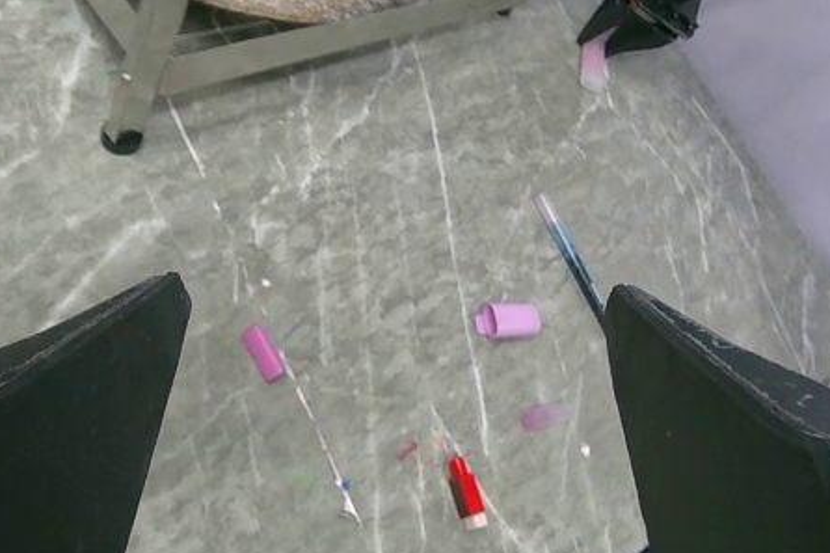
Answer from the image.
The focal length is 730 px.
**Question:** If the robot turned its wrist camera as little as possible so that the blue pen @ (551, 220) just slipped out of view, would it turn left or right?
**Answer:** left

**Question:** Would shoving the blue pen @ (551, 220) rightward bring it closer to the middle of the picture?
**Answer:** no

